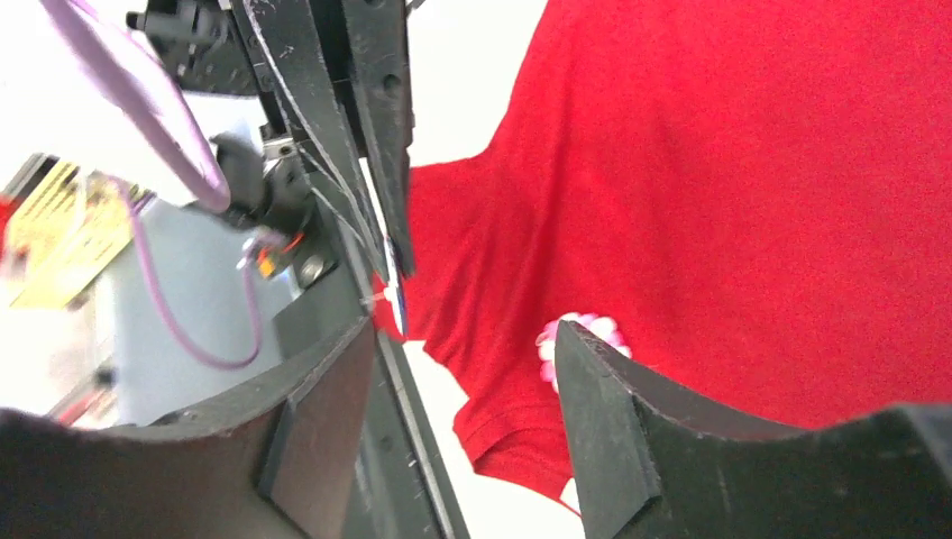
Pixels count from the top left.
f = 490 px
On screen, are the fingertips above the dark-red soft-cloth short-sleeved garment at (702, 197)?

No.

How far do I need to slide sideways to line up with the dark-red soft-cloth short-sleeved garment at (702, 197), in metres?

right by 0.182

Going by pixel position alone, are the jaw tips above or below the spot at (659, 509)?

Above.

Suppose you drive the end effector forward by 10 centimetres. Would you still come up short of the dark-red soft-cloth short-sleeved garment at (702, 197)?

Yes.

